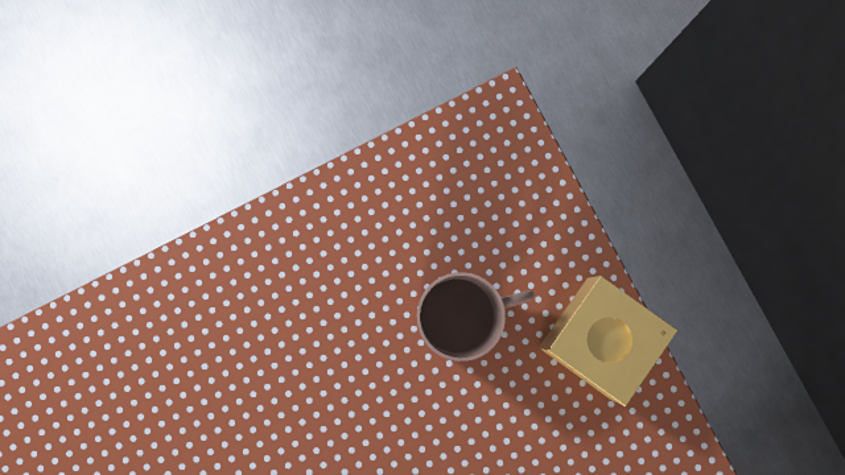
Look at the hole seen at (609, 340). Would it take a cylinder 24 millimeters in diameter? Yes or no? yes
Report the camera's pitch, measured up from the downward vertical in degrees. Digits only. 5
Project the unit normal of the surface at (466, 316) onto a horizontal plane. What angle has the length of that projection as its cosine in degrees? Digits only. 90
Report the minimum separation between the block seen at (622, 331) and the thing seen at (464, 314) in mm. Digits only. 40
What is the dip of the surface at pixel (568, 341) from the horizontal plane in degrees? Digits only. 0
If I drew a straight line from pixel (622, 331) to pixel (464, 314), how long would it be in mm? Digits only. 163
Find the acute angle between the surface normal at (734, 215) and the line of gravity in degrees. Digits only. 90
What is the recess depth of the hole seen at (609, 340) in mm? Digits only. 11
